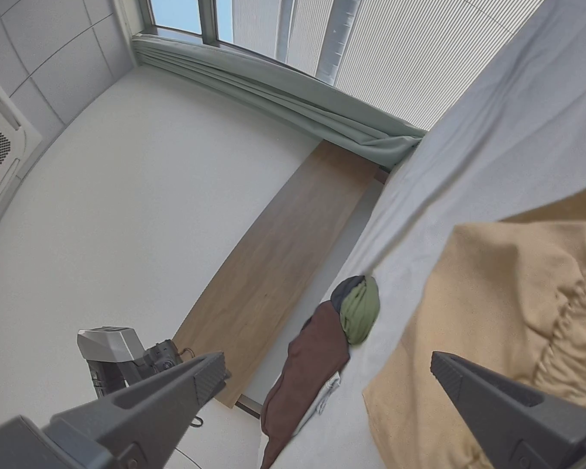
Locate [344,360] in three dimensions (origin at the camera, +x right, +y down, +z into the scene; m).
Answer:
(0.094, 0.243, 0.384)

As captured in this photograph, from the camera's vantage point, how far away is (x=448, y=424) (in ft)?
0.337

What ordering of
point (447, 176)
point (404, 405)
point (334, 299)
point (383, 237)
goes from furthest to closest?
point (383, 237) > point (334, 299) > point (447, 176) > point (404, 405)

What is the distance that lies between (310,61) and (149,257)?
133.0cm

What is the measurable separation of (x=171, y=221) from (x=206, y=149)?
49.0 centimetres

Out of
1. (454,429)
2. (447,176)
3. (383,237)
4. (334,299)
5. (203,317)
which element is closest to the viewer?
(454,429)

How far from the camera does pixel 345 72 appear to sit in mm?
980

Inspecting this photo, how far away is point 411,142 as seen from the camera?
3.122 ft

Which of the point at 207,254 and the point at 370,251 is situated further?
the point at 207,254

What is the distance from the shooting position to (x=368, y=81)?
94.4cm

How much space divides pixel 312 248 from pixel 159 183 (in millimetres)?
957

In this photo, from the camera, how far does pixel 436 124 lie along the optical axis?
0.803 m

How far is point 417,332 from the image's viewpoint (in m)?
0.170

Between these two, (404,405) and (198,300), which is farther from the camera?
(198,300)

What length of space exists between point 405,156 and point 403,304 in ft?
3.194

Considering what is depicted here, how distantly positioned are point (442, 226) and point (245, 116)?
145.4 cm

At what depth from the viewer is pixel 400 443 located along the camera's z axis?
12.2cm

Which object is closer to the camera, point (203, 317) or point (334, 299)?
point (334, 299)

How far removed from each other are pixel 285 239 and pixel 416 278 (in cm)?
80.3

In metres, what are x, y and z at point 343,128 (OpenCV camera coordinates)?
(0.257, -0.573, 1.122)

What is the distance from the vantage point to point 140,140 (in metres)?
1.325

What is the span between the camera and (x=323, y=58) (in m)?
0.986

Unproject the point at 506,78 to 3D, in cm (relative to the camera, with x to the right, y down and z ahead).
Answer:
(47.1, -37.3, 30.4)
